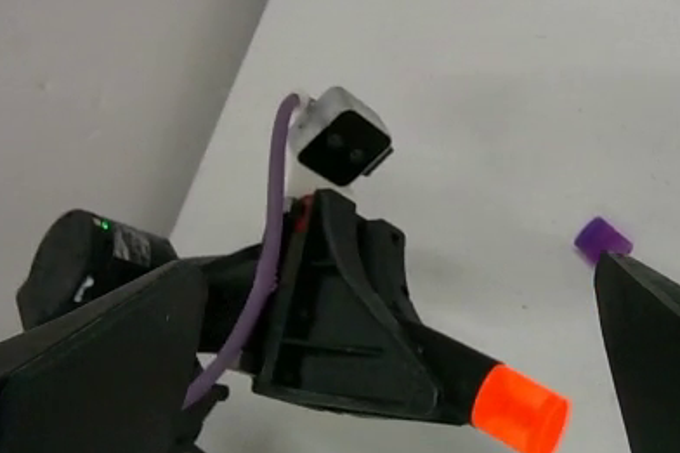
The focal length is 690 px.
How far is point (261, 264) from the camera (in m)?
0.323
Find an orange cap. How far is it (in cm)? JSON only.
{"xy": [526, 415], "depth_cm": 25.1}
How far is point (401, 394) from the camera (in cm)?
27.9
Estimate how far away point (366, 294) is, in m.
0.305
